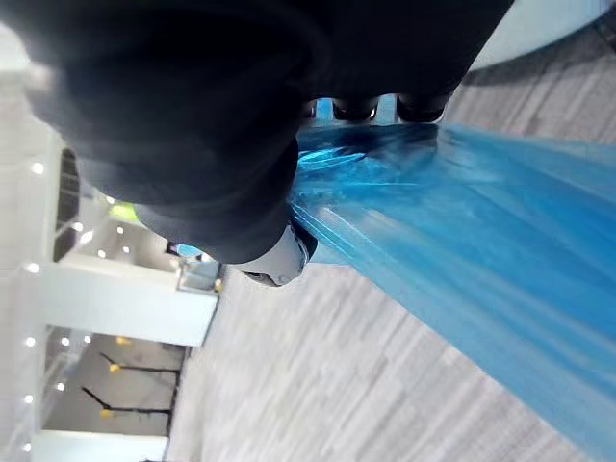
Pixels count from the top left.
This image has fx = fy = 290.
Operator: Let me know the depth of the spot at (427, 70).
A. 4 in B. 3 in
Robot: B.
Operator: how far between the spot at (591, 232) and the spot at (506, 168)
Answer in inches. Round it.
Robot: 1 in
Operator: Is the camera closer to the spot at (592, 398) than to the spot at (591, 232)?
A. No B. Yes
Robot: A.
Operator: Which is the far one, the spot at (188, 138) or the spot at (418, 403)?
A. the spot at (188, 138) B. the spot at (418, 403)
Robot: B.
